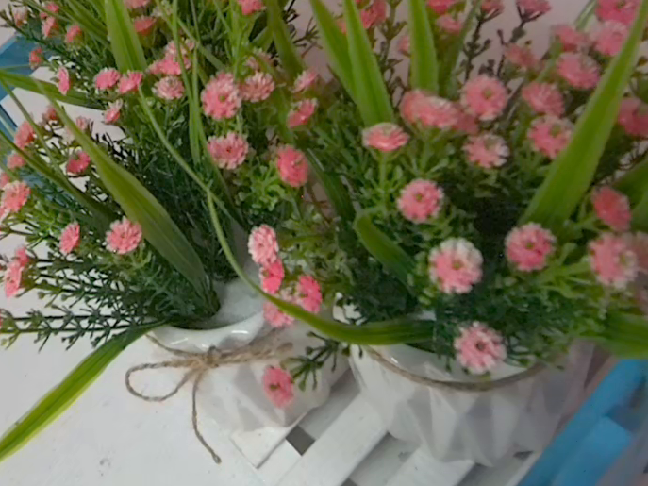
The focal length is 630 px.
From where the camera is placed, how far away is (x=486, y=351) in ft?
0.556

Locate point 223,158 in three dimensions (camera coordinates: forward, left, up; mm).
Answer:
(182, 30, 23)

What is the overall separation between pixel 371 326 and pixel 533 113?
68mm

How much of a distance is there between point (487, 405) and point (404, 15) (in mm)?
152

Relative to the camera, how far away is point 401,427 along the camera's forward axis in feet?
0.901

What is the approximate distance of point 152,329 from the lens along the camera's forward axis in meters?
0.246

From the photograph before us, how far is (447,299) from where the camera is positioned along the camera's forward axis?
178 millimetres

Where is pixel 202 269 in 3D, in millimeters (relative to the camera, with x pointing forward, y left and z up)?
(232, 46, -9)

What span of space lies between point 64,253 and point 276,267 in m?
0.073

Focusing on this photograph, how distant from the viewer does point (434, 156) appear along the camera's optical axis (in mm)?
176

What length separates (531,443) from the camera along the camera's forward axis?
26.9 cm

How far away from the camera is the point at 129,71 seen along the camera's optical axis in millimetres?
217

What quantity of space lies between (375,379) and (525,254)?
0.105 meters

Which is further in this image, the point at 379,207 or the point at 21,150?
the point at 21,150

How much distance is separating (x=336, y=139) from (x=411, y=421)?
0.114 m

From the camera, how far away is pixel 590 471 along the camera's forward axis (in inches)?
5.26

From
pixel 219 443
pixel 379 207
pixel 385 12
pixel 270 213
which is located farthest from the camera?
pixel 219 443

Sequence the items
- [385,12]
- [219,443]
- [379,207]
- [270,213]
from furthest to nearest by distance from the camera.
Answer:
[219,443] → [385,12] → [270,213] → [379,207]

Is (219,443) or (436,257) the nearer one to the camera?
(436,257)

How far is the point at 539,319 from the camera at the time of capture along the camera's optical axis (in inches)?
7.16

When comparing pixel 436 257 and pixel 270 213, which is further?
pixel 270 213

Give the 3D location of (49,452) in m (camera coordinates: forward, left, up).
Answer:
(0.334, 0.152, -0.108)

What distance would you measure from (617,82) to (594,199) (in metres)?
0.027
